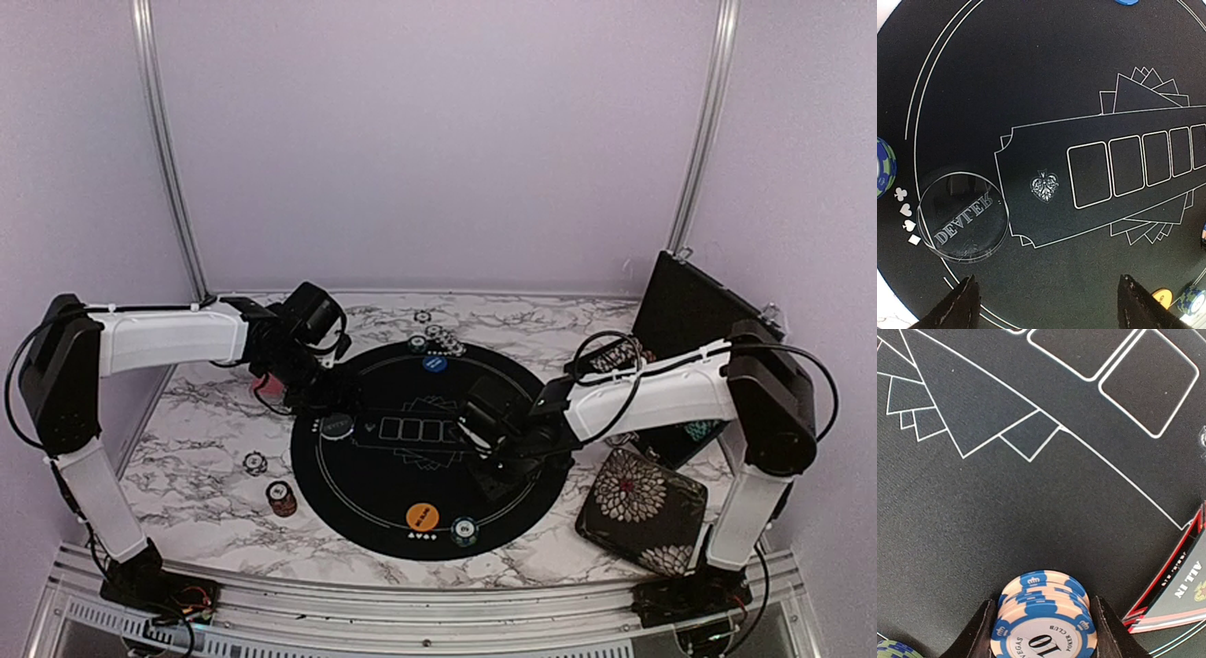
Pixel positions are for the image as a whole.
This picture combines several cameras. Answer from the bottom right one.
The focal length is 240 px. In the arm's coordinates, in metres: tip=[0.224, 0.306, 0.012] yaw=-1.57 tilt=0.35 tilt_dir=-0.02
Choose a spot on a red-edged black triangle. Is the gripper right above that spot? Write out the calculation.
Red-edged black triangle: pixel (1190, 579)
Spot straight below the gripper: (1043, 611)
Offset right in the image ≈ 0.066 m
Offset up in the image ≈ 0.013 m
Image right, in the arm's axes = (cos(yaw), sin(yaw)) = (cos(-1.57), sin(-1.57)) = (0.001, -1.000)
Image up, in the arm's axes = (-sin(yaw), cos(yaw)) = (1.000, 0.001)
Move = offset right * image right + offset up * image up = 0.066 * (0.001, -1.000) + 0.013 * (1.000, 0.001) = (0.013, -0.066) m
Target = tip + move = (0.224, 0.306) + (0.013, -0.066) = (0.237, 0.240) m
Distance to move = sqrt(0.013^2 + (-0.066)^2) = 0.067 m
Lined up (within 0.02 m)? 0.067 >= 0.02, so no
